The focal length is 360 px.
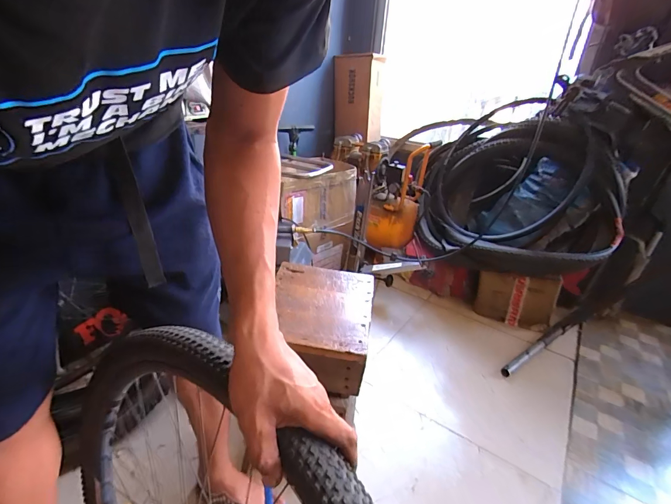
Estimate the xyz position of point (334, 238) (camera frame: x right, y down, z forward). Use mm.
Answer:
(-6, -61, 1607)

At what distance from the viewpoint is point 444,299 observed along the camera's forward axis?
1.63 metres

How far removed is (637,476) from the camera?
0.94m

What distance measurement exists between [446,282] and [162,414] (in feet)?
3.93

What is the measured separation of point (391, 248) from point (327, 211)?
350mm

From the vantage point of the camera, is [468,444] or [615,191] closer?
[468,444]

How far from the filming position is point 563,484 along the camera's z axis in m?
0.93

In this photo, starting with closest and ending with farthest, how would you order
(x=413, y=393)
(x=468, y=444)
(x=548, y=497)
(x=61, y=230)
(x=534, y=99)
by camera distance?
(x=61, y=230), (x=548, y=497), (x=468, y=444), (x=413, y=393), (x=534, y=99)

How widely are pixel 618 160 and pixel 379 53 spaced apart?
1.21 m

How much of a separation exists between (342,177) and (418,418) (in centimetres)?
96.4

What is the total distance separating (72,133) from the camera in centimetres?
25.7

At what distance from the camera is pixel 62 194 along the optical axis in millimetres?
458

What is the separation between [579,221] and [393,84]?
122.7cm

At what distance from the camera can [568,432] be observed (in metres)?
1.05

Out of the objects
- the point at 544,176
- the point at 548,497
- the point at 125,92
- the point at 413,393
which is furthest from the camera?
the point at 544,176

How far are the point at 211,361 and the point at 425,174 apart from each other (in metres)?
1.62

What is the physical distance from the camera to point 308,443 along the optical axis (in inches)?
12.30

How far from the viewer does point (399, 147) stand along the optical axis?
206.7 centimetres

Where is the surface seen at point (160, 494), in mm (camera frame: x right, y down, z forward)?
(-428, 591, 886)

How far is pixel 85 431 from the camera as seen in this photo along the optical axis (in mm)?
591

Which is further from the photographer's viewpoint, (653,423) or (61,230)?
(653,423)

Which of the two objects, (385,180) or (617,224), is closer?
(617,224)

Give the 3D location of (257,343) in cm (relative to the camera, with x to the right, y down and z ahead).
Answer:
(-6.8, 8.0, 31.6)
